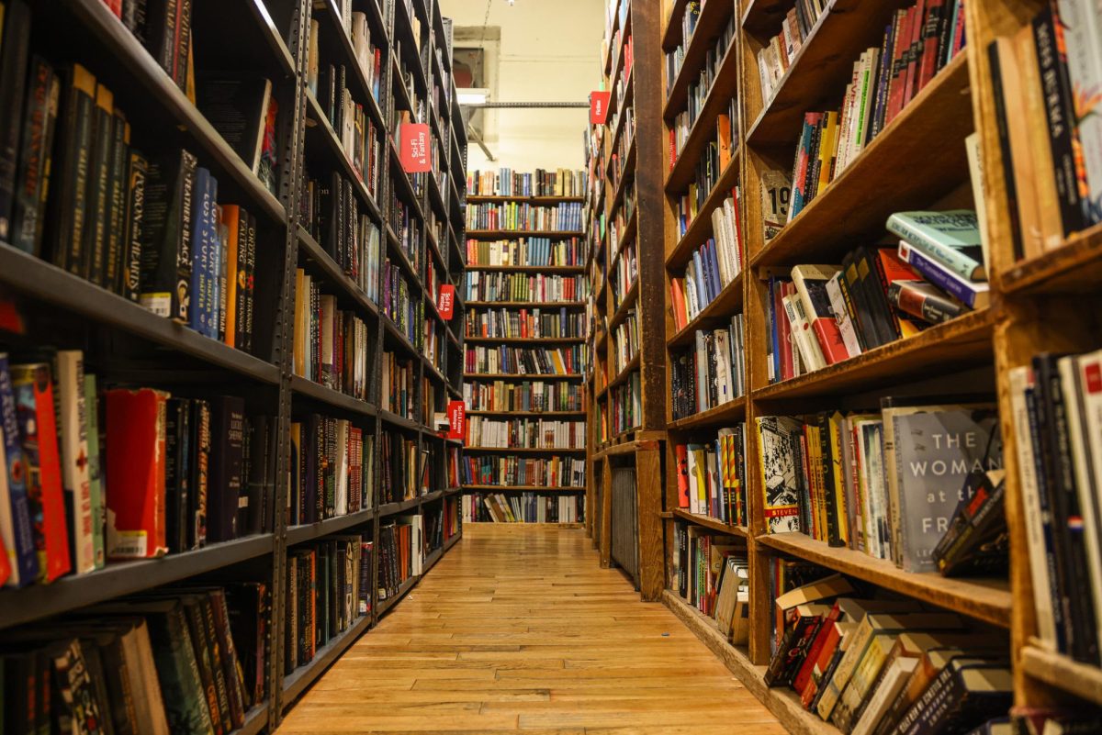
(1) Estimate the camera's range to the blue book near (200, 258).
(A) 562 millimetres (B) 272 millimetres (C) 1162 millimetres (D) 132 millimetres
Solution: (C) 1162 millimetres
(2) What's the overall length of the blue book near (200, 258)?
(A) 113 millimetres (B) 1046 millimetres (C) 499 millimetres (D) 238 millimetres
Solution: (D) 238 millimetres
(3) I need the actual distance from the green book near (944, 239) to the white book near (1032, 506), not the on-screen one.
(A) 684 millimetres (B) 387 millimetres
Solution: (B) 387 millimetres
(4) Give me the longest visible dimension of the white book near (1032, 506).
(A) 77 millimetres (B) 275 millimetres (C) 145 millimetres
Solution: (B) 275 millimetres
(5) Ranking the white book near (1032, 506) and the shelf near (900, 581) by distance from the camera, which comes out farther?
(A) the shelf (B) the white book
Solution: (A) the shelf
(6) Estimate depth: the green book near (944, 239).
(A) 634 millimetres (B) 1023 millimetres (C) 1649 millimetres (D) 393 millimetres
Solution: (B) 1023 millimetres
